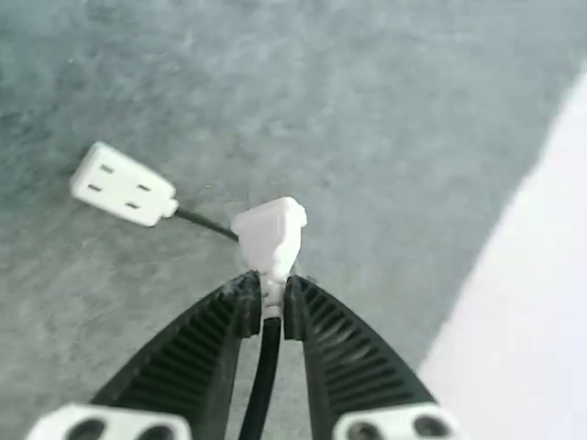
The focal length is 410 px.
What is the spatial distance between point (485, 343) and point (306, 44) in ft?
1.059

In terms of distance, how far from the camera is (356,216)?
337mm

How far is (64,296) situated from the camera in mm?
250

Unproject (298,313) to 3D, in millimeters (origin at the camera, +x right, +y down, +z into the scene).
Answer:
(-1, 26, 116)

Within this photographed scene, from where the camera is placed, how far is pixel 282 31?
0.260 m

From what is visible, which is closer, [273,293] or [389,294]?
[273,293]

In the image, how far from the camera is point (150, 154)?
0.813 ft

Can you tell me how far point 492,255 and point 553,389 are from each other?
0.436 ft

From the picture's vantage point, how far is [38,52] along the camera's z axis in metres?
0.207

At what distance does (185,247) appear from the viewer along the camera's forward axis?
277mm

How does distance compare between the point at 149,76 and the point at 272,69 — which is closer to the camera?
the point at 149,76

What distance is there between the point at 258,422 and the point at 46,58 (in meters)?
0.207

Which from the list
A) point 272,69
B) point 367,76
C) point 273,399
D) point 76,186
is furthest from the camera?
point 273,399

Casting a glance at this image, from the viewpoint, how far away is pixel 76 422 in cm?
7.0

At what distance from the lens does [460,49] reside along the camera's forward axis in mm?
330

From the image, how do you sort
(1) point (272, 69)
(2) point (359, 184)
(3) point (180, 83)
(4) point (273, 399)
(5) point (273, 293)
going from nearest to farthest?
(5) point (273, 293)
(3) point (180, 83)
(1) point (272, 69)
(2) point (359, 184)
(4) point (273, 399)

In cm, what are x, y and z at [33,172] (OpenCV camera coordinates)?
(-14.5, -2.5, 22.3)

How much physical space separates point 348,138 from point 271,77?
76 mm

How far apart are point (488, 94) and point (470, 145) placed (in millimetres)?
44

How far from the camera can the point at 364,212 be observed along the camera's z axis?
340mm

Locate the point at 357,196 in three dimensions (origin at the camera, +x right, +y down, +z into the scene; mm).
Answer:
(44, -19, 331)

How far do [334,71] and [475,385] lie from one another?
0.320 meters

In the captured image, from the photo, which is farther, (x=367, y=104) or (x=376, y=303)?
(x=376, y=303)
